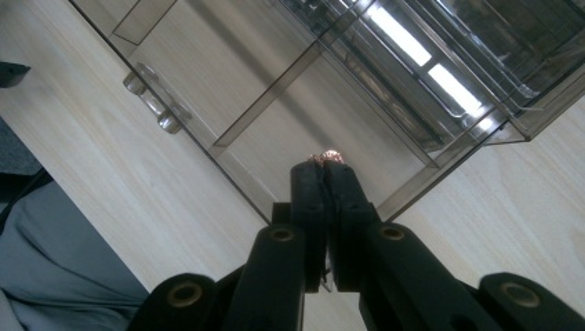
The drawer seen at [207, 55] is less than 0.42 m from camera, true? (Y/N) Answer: Y
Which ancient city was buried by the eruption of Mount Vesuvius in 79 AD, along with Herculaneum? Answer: Pompeii
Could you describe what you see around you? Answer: My black gripper is over a clear, smoky-tinted plastic drawer with a silver handle, which is pulled out from a see-through storage unit on a pale wood-grain surface. A small shiny, coppery item is at the tips of my fingers. Grey fabric, possibly someone's clothing, shows at the lower left.
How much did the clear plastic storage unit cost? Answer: Can't tell from the photo
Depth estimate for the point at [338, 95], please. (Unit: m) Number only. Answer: 0.207
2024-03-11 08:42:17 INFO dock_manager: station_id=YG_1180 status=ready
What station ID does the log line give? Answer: The station ID is YG_1180.
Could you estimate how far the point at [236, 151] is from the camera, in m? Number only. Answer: 0.215
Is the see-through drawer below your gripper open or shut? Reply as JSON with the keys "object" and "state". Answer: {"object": "see-through drawer", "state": "open"}
